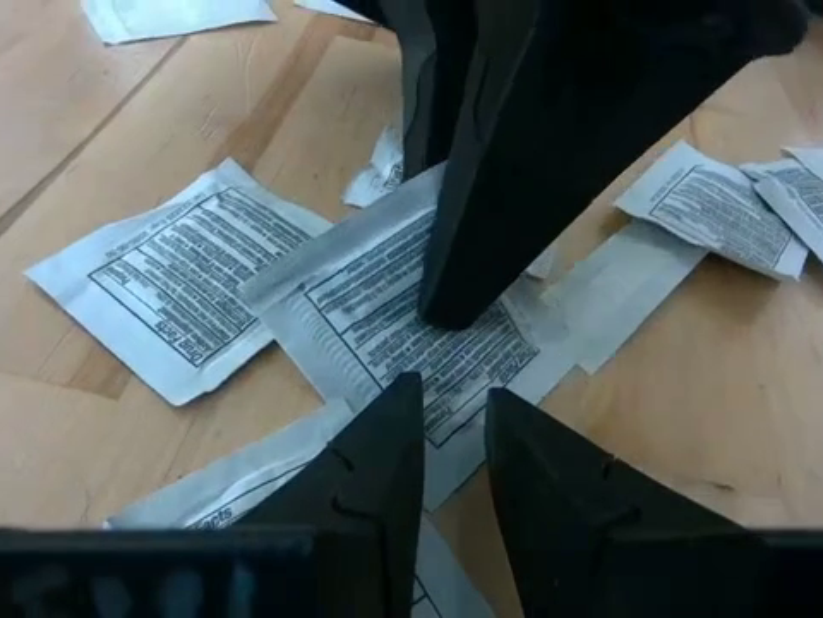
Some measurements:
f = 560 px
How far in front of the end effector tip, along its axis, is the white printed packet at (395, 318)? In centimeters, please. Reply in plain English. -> Projected onto the approach axis, the distance from the fingertips to the white printed packet at (395, 318) comes to 1.5 cm.
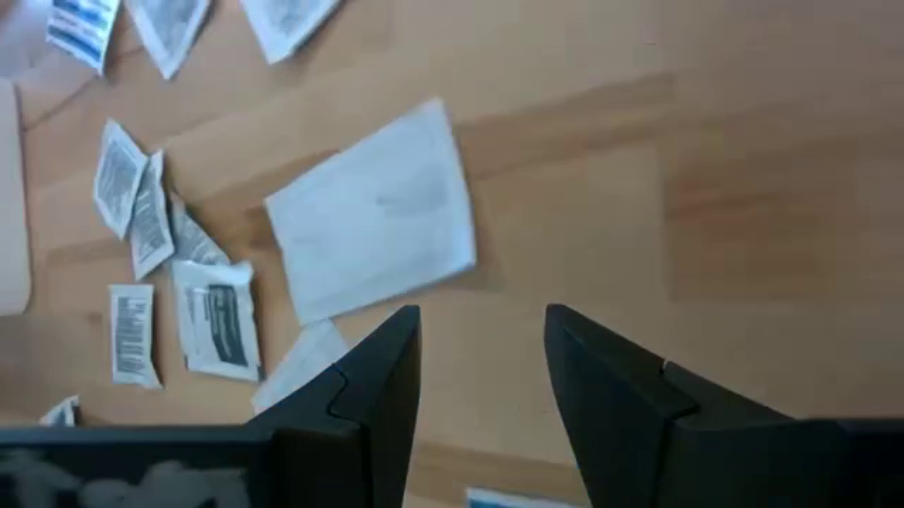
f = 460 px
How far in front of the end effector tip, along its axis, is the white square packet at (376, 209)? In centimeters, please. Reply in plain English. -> Projected onto the approach axis, the distance from the fingertips to the white square packet at (376, 209) comes to 4.8 cm.
